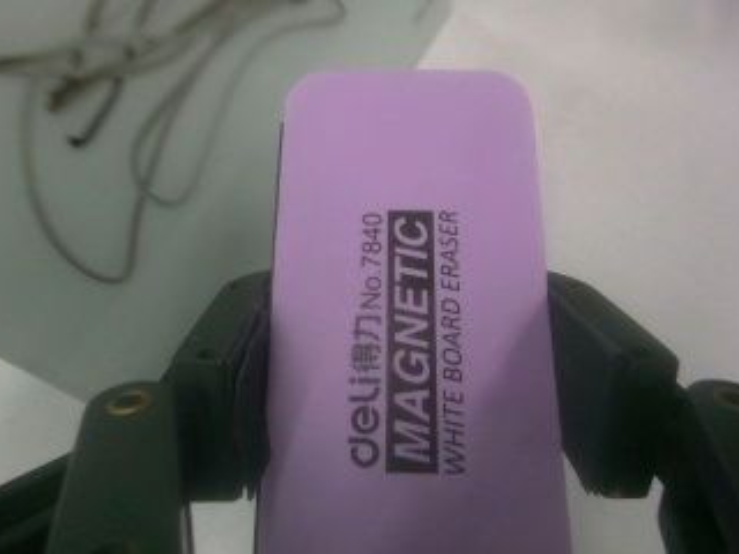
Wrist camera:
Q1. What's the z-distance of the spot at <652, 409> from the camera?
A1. The spot at <652, 409> sits about 6.7 cm away.

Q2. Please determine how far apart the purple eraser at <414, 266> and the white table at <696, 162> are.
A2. Best guess: 16.0 cm.

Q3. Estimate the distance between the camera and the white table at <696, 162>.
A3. I'd estimate 18.7 cm.

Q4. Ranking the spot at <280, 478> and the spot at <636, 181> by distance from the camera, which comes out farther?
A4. The spot at <636, 181>, I'd say.

